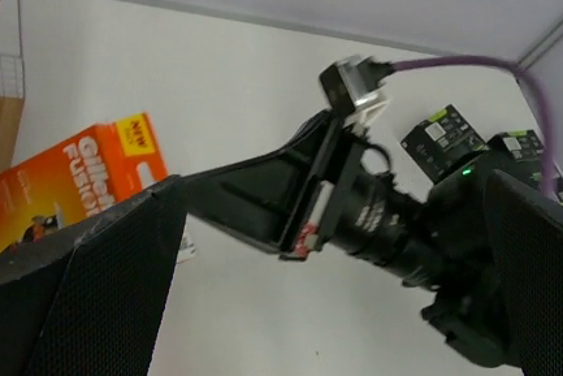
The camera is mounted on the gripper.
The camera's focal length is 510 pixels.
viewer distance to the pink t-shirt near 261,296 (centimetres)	not in view
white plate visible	0
